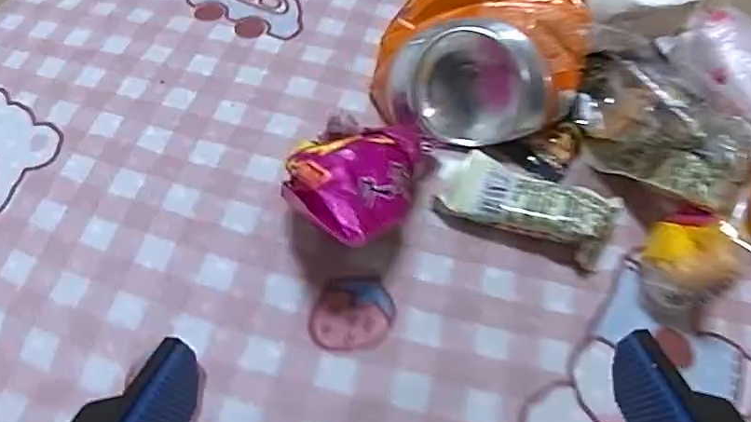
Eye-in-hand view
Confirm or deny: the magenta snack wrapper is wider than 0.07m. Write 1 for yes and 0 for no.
0
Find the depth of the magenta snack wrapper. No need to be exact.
Somewhere near 0.18m.
